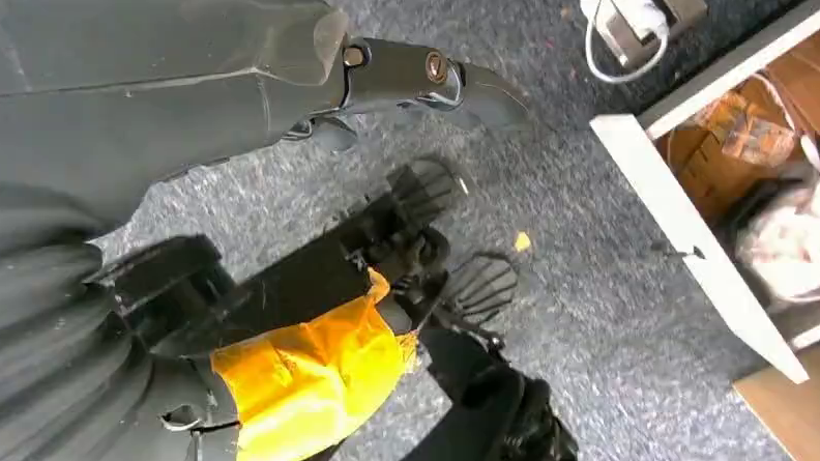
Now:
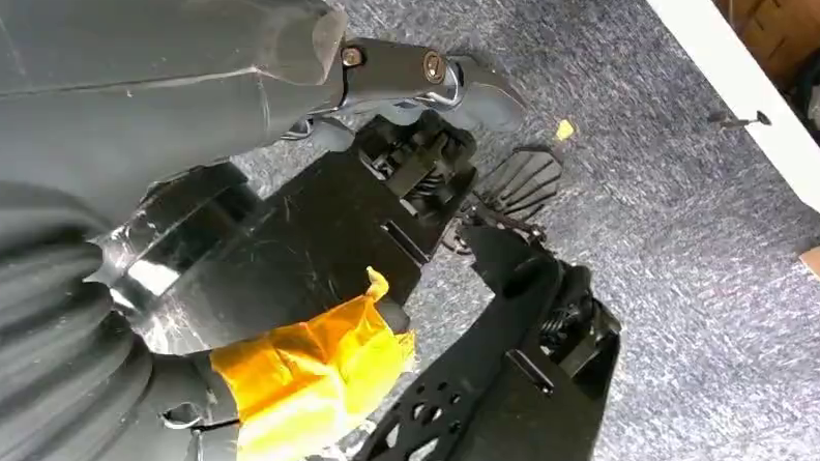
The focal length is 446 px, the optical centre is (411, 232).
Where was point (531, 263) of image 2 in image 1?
[491, 373]
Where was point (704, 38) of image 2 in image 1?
[648, 177]
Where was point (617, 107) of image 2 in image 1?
[571, 226]
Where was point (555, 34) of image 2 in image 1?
[519, 155]
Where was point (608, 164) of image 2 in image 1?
[561, 278]
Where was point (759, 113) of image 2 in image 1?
[695, 247]
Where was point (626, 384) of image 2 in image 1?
out of view
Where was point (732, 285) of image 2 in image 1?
[673, 408]
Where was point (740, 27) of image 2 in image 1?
[677, 171]
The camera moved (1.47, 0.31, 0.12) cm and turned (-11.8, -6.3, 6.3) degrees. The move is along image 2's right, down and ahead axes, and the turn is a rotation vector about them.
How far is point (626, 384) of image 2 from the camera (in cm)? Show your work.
Same point in image 1: out of view, so can't triangulate
Depth: about 90.9 cm
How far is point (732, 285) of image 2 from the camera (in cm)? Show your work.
Same point in image 1: (673, 408)
Lens distortion: small
Without the rotation = (673, 408) rotated by (11.8, 6.3, -6.3) degrees = (741, 285)
Shift in x = 741 - 732 = 9 px, too small to triangulate
Depth: about 75.8 cm
